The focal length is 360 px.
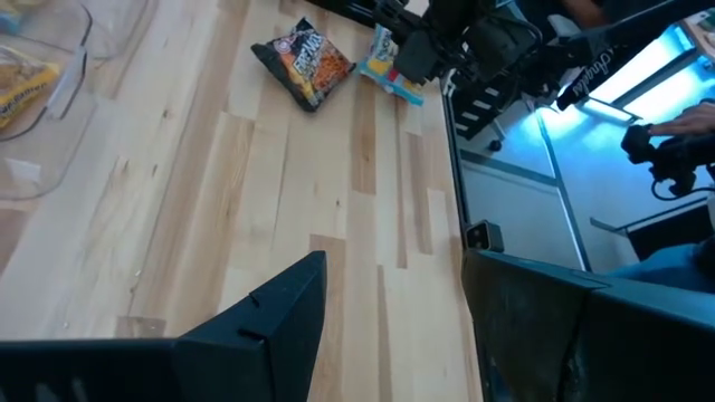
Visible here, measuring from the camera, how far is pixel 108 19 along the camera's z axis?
0.456 meters

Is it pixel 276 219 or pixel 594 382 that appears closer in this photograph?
pixel 594 382

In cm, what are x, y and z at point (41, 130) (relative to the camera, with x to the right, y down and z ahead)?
(-32.5, -7.6, 36.4)

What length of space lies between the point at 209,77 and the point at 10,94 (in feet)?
0.667

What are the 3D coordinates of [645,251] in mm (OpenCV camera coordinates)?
(1769, 295, 2226)

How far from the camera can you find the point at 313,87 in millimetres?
510

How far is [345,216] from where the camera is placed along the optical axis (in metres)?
0.476

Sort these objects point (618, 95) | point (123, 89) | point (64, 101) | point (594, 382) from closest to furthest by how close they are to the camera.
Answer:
point (594, 382) → point (64, 101) → point (123, 89) → point (618, 95)

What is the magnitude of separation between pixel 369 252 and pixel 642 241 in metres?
2.528

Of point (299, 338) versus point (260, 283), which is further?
point (260, 283)

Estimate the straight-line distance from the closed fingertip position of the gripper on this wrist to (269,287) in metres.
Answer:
0.044

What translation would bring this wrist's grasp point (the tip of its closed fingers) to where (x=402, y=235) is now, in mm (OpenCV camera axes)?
(48, 23, 391)

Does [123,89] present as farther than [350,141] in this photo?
No

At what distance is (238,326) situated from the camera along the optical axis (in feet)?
0.201

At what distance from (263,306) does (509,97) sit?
92.2 centimetres

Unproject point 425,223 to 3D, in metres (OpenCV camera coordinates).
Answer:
(0.093, 0.028, 0.528)

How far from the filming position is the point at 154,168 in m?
0.397

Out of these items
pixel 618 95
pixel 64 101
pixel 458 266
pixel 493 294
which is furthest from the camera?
pixel 618 95

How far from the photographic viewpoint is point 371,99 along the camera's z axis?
60.2 cm

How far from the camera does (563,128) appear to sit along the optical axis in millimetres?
2971

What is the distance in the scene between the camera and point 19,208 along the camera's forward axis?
0.327 meters

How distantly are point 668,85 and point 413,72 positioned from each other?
160.15 inches

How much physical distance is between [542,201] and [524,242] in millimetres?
456

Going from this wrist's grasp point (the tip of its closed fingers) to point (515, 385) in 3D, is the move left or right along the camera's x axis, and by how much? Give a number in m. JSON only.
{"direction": "right", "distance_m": 0.023}

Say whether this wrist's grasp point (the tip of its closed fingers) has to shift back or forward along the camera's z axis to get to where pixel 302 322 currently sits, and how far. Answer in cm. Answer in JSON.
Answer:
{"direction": "back", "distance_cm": 3.5}

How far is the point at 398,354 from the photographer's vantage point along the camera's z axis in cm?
41.9

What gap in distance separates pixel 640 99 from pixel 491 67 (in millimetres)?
3935
